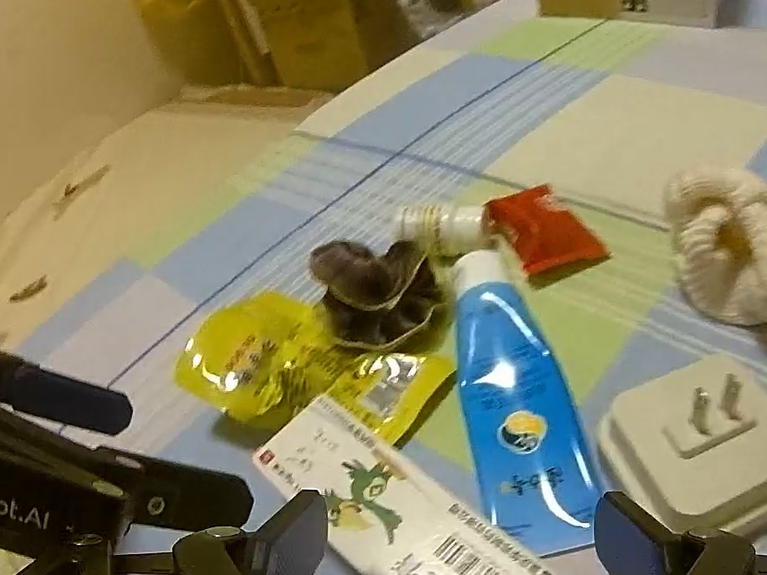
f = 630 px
To bring the small white bottle at (441,221) into the middle of the view after focusing on the yellow packet at (268,368), should I tell the operator to pan left or right?
Answer:
Right
Tapping the white plug adapter on its left side as the camera sees it: will that move the white plug adapter away from the dark scrunchie?
Answer:
Yes
Were the wrist camera rolled upside down about its lens axis, would the white plug adapter show up to the right or left of the yellow packet at (268,368)?
Answer:
Left
To carry the red packet at (545,231) over to the dark scrunchie, should the arm head toward the right side of the frame?
Answer:
No
If this photo were rotated 90 degrees counterclockwise, would the blue tube end up nearer the top or bottom?
Answer:
Top
